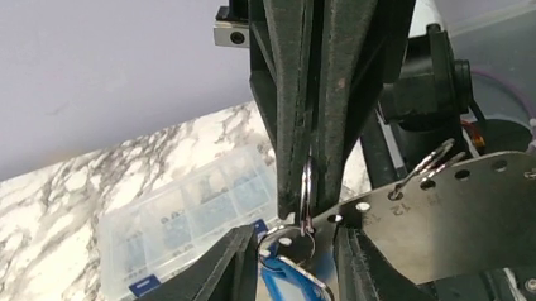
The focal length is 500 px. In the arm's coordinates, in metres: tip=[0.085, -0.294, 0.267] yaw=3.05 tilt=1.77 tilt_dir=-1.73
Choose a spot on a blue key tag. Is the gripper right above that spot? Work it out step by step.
Blue key tag: pixel (300, 297)
Where the gripper would land: (310, 265)
Error right in the image ~ -0.008 m
Error up in the image ~ -0.003 m
Image right, in the arm's axes = (cos(yaw), sin(yaw)) = (cos(3.05), sin(3.05)) = (-0.996, 0.091)
Image up, in the arm's axes = (-sin(yaw), cos(yaw)) = (-0.091, -0.996)
Move = error right * image right + error up * image up = -0.008 * (-0.996, 0.091) + (-0.003) * (-0.091, -0.996) = (0.008, 0.002) m
New position = tip + move = (0.085, -0.294) + (0.008, 0.002) = (0.093, -0.292) m
Length of the move = sqrt(0.008**2 + 0.002**2) = 0.008 m
Lined up (within 0.02 m)? 0.008 < 0.02, so yes
